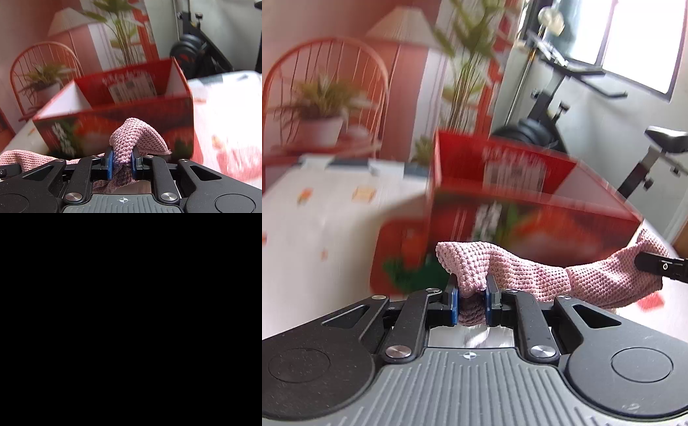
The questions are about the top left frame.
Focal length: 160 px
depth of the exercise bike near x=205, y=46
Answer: Roughly 0.903 m.
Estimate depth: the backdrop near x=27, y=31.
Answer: Roughly 0.654 m.
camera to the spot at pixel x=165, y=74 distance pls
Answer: Roughly 0.431 m.
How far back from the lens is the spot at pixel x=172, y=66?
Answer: Roughly 0.405 m.
